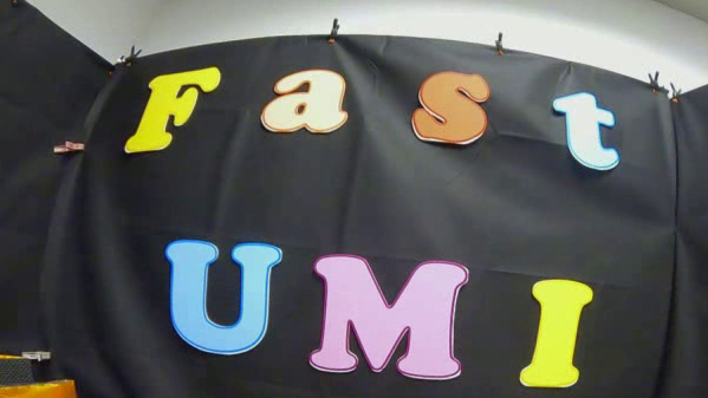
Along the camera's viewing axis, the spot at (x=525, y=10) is 128.0cm out.
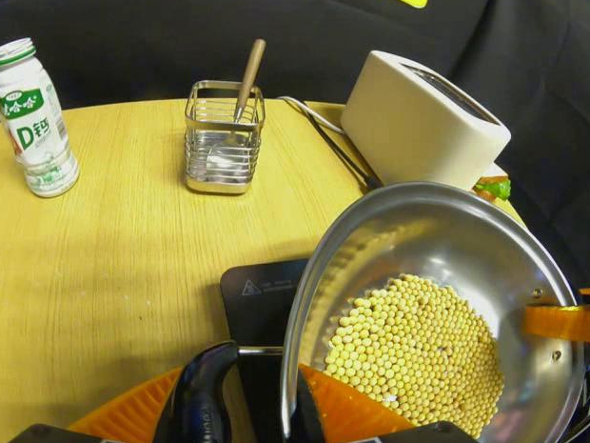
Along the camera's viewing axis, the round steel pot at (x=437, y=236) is 23.3cm out.
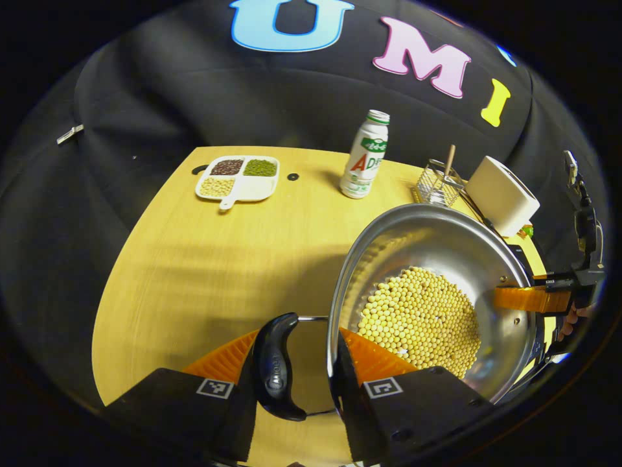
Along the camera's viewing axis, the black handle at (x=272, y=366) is 8.4cm out.
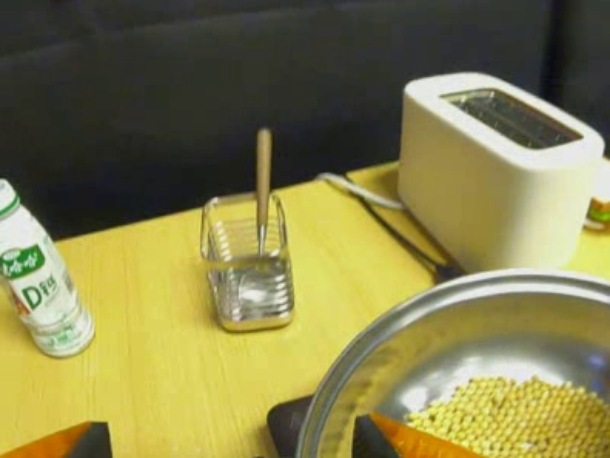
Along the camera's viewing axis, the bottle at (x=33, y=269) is 36.5cm out.
